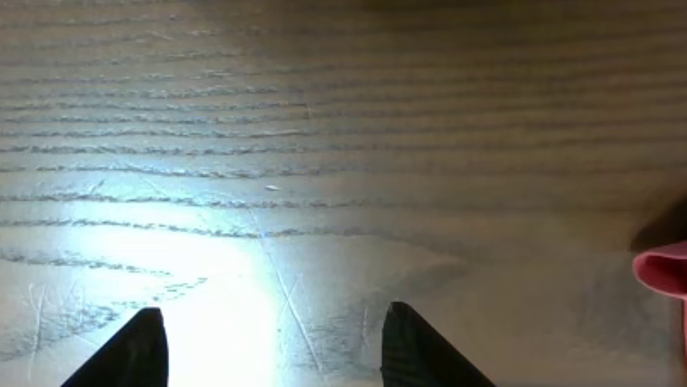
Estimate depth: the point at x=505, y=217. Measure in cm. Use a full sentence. In camera coordinates, the point at x=505, y=217 has a depth of 18.6cm.
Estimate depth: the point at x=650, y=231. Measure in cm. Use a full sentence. In camera coordinates, the point at x=650, y=231 has a depth of 19.5cm.
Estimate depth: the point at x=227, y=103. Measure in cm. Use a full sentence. In camera coordinates, the point at x=227, y=103 has a depth of 15.9cm.
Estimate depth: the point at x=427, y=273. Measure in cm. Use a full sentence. In camera coordinates, the point at x=427, y=273 has a depth of 18.9cm.
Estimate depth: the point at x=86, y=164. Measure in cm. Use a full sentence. In camera coordinates, the point at x=86, y=164 has a depth of 16.0cm.
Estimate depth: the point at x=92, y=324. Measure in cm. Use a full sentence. In camera coordinates, the point at x=92, y=324 has a depth of 17.9cm.
